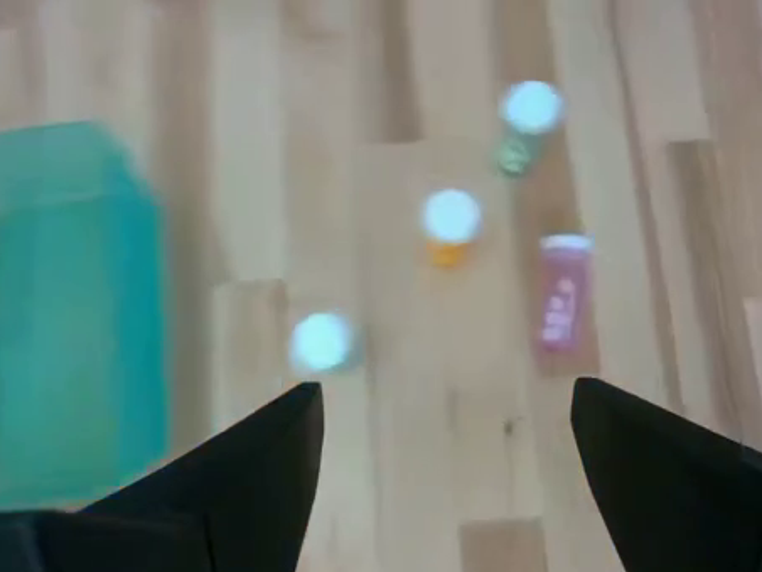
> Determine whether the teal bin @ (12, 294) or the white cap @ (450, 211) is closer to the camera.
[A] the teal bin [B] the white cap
B
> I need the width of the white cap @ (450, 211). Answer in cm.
2.8 cm
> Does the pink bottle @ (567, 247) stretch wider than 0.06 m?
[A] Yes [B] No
B
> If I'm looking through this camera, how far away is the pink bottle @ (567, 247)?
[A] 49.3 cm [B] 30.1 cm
B
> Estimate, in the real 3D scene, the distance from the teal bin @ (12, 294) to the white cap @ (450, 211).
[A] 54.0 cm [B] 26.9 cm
B
